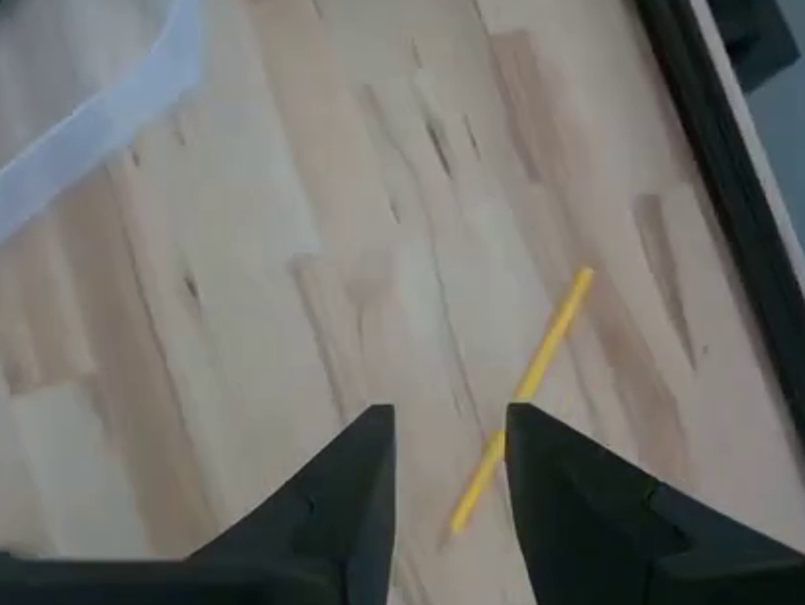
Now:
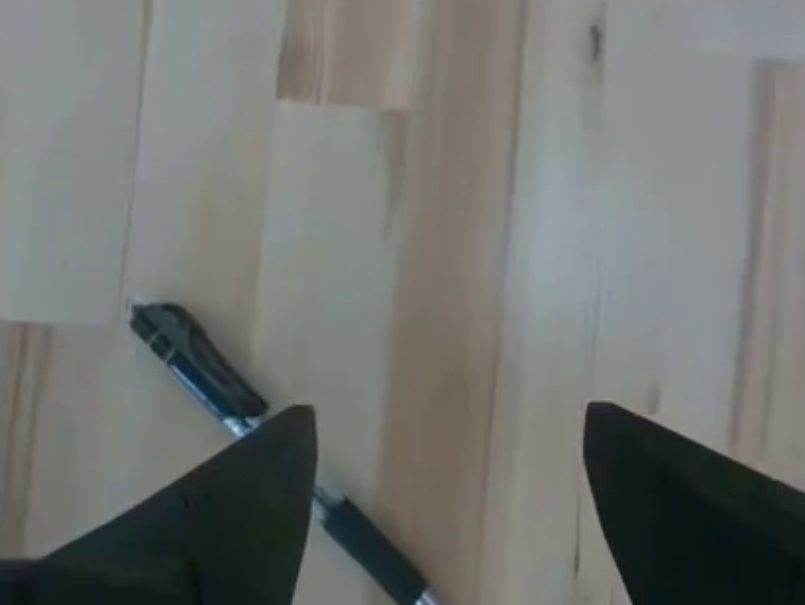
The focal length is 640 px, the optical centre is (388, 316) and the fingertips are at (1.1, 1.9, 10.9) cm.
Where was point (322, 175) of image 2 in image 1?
[58, 433]
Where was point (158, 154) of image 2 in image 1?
out of view
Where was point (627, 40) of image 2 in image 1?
[211, 280]
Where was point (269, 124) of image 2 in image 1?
[13, 416]
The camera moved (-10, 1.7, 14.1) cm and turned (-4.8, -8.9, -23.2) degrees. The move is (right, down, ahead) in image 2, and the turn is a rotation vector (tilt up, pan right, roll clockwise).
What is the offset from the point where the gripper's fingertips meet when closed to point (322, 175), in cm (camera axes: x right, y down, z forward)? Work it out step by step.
In image 1: (58, 433)
Lens distortion: small
With the camera's turn undone = (58, 433) rotated by (4.8, 8.9, 23.2) degrees = (167, 264)
Shift in x = 167 - 322 = -155 px
Pixels from centre = 167 - 388 = -221 px
Depth = (focal length * move right - pixels from centre * move ahead) / shift = (640 * (-10) - (-221) * 14.1) / (-155) = (-6400 - (-3116.1)) / (-155) = -3283.9 / (-155) = 21.2 cm
Right of the camera = (x - centre x) * depth / focal length = (322 - 388) * 21.2 / 640 = -2.2 cm
Down from the camera = (y - centre y) * depth / focal length = (175 - 316) * 21.2 / 640 = -4.7 cm
From the fingertips = (right, down, depth) - fingertips = (-2.2, -4.7, 21.2) - (1.1, 1.9, 10.9) = (-3.3, -6.6, 10.3) cm
Between the fingers? no
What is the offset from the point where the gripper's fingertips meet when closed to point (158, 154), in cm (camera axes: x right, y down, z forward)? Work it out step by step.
In image 1: out of view, so can't triangulate
Estimated depth: about 20.5 cm
Right of the camera = (x - centre x) * depth / focal length = (158 - 388) * 20.5 / 640 = -7.4 cm
Down from the camera = (y - centre y) * depth / focal length = (154 - 316) * 20.5 / 640 = -5.2 cm
From the fingertips = (right, down, depth) - fingertips = (-7.4, -5.2, 20.5) - (1.1, 1.9, 10.9) = (-8.5, -7.1, 9.6) cm
Between the fingers? no
